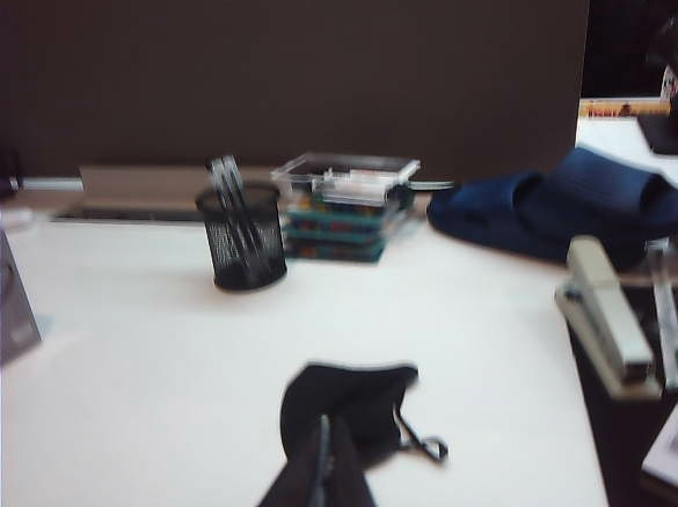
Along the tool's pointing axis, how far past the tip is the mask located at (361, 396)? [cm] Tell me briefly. 22.4 cm forward.
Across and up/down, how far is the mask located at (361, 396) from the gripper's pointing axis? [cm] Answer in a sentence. Shift 0.9 cm left and 25.1 cm down.
